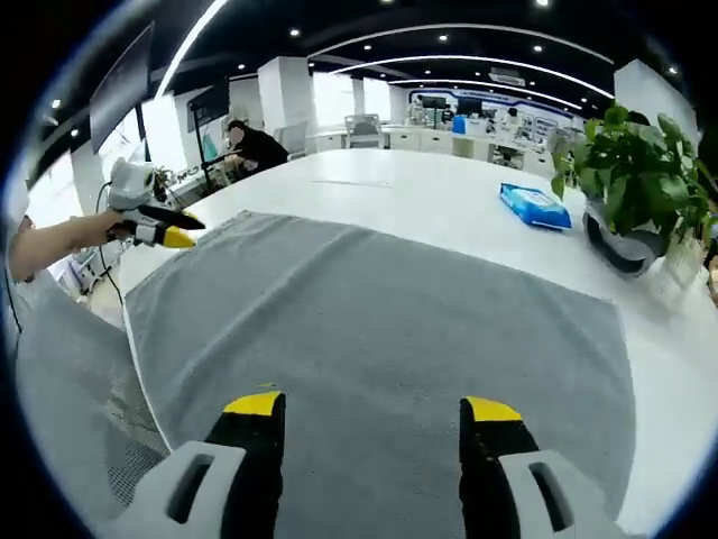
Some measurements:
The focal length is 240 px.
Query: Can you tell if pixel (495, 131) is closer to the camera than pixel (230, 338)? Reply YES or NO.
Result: NO.
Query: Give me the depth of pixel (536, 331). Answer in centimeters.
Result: The distance from the camera to pixel (536, 331) is 17.7 cm.
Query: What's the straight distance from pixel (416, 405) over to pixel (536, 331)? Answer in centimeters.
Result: The segment joining pixel (416, 405) and pixel (536, 331) has a length of 13.5 cm.
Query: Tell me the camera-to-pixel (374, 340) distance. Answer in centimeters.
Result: The range from the camera to pixel (374, 340) is 18.8 cm.
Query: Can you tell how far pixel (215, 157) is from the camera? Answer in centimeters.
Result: Pixel (215, 157) is at a depth of 138.9 cm.
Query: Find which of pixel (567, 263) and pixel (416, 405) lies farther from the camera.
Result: Depth comparison of pixel (567, 263) and pixel (416, 405): the farther is pixel (567, 263).
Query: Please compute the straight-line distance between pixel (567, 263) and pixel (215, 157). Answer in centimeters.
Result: Straight-line distance, pixel (567, 263) to pixel (215, 157): 211.6 cm.
